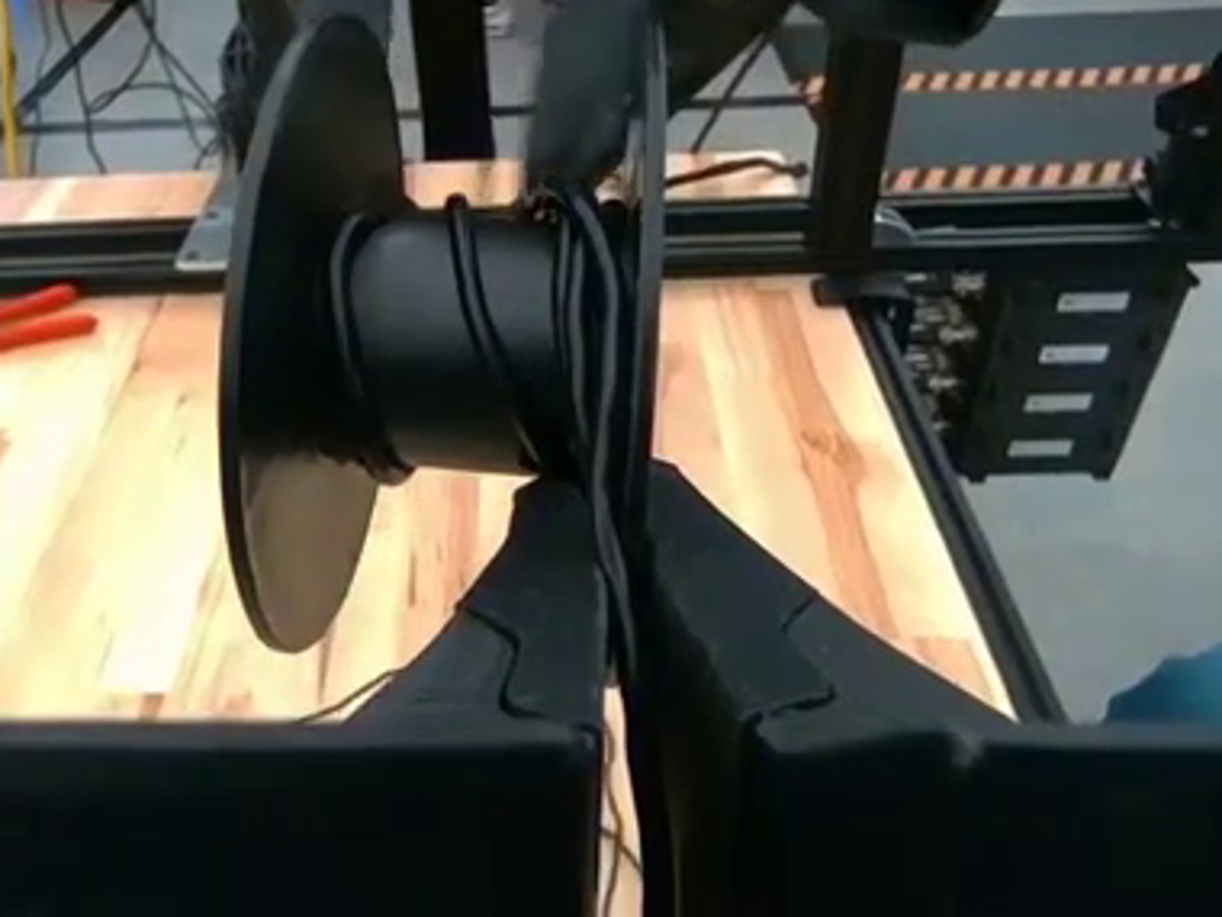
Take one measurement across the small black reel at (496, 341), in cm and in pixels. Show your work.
True size ≈ 4.2 cm
Endpoints: (223, 328), (650, 349)
Size in the image = √((650 - 223)² + (349 - 328)²) = 428 px
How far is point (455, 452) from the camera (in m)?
0.122
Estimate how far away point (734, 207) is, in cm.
76.4
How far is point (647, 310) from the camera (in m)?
0.105
